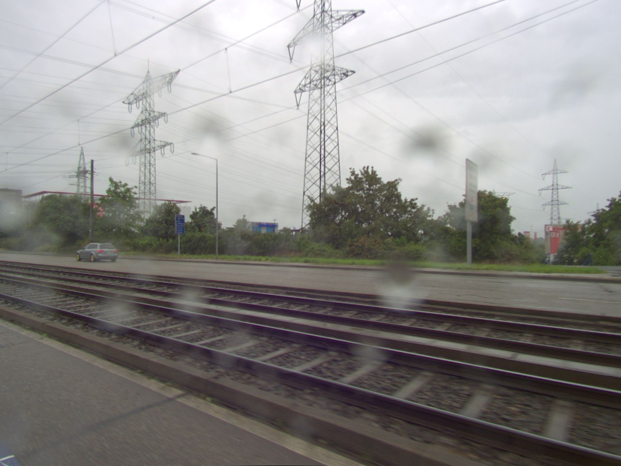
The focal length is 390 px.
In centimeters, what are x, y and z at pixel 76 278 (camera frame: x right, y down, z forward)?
(-1079, 203, 1713)

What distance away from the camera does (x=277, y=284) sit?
14245 mm

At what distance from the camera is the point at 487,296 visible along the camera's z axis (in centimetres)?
1110

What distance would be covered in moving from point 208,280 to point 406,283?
773cm

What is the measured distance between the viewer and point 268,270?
73.4ft

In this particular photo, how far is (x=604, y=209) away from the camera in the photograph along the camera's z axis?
41.8 m

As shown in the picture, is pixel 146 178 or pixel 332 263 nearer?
pixel 332 263

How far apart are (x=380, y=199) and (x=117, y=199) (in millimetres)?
31993

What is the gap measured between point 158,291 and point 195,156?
65.4 ft

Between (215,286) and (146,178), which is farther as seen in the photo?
(146,178)

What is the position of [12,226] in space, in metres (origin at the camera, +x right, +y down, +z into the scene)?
(-59.80, -1.29, 73.63)

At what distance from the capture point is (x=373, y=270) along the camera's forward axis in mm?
20806

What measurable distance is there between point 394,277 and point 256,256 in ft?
61.9

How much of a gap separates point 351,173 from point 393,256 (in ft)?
35.6

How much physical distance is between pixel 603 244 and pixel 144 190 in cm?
6665

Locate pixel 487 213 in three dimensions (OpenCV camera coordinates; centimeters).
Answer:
(1227, -134, 2792)

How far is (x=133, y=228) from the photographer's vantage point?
4774cm

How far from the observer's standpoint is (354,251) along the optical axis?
31.4m

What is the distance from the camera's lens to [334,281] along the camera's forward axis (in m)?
15.5

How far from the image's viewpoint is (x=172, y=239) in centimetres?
4083

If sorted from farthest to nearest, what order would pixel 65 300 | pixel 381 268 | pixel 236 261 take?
pixel 236 261 > pixel 381 268 > pixel 65 300

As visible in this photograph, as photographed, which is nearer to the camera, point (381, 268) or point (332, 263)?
point (381, 268)

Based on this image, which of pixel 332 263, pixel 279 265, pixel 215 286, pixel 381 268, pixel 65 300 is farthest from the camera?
pixel 279 265
